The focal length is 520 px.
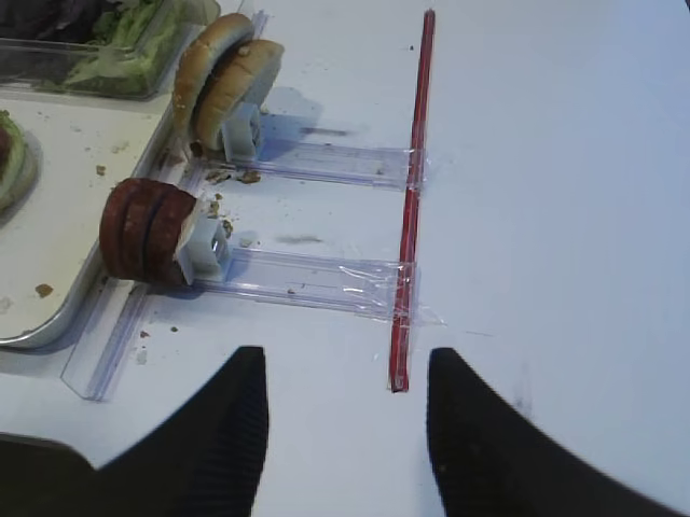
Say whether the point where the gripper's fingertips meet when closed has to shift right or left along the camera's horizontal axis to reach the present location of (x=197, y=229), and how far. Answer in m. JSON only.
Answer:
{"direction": "left", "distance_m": 0.087}

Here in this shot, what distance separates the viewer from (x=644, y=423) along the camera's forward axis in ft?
0.951

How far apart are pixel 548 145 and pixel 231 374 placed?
38.1cm

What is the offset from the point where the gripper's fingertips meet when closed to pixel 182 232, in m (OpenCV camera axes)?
(-0.094, -0.031, 0.178)

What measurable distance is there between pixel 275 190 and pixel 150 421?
0.179 meters

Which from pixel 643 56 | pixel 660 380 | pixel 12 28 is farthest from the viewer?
pixel 643 56

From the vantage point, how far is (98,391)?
0.299 m

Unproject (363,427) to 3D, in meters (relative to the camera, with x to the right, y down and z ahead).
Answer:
(0.002, 0.029, 0.083)

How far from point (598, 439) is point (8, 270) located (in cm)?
36.9

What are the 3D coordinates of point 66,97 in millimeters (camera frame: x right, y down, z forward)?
(-237, -122, 447)

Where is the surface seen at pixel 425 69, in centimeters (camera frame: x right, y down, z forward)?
(7.0, -15.7, 48.0)

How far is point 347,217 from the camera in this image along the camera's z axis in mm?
376

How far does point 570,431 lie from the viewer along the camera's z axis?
28.7 centimetres

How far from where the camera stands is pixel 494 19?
528 mm

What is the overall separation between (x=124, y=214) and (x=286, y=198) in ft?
0.401

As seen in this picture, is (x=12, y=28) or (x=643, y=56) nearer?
(x=12, y=28)

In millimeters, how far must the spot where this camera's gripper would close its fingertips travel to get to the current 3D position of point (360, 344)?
196

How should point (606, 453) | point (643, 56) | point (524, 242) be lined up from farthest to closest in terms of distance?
point (643, 56), point (524, 242), point (606, 453)

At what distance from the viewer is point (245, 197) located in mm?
387

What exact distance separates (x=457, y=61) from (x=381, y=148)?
136 mm

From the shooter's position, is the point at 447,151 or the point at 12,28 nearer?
the point at 447,151

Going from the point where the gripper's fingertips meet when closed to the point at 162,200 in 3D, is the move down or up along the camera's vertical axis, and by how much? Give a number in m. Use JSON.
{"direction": "up", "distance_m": 0.049}

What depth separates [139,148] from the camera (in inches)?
16.23

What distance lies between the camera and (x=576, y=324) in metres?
0.326

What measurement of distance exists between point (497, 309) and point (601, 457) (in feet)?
0.316

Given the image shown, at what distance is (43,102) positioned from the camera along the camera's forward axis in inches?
17.43
